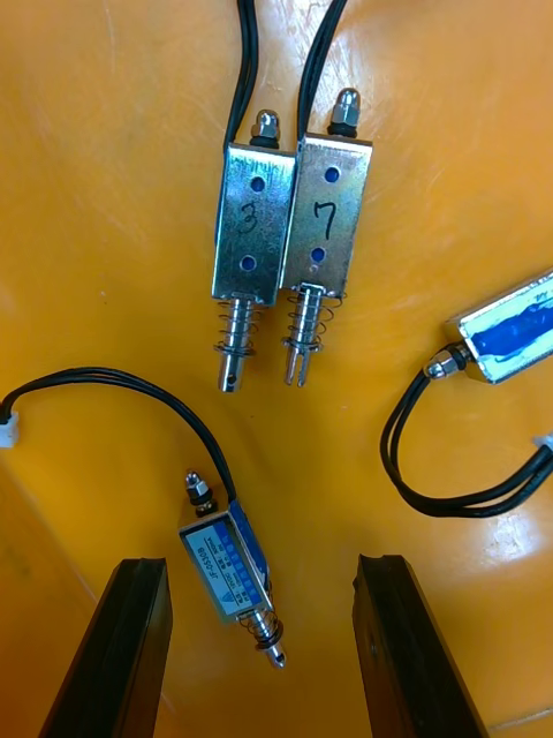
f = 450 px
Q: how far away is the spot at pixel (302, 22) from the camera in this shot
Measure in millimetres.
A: The spot at pixel (302, 22) sits about 92 millimetres away.
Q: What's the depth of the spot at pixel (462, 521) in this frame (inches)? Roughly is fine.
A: 5 inches, roughly.
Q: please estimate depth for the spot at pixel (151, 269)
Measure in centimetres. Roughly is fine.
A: The depth is 10 centimetres.
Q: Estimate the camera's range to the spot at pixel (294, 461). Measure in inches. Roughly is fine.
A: Depth: 5 inches.
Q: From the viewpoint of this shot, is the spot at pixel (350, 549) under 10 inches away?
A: Yes.
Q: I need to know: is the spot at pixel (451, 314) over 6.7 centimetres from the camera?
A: Yes.
